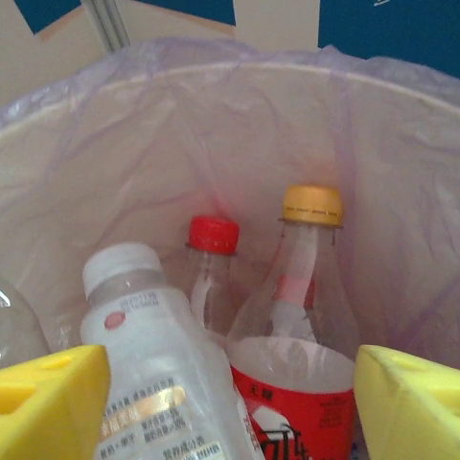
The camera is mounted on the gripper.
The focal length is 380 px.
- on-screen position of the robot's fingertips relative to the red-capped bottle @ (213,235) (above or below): below
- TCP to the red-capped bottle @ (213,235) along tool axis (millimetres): 123
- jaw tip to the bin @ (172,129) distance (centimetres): 12.1
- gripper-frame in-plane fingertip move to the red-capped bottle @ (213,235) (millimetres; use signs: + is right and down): -11, 28
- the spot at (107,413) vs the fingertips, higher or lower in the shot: lower
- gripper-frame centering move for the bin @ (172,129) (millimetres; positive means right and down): -28, -34
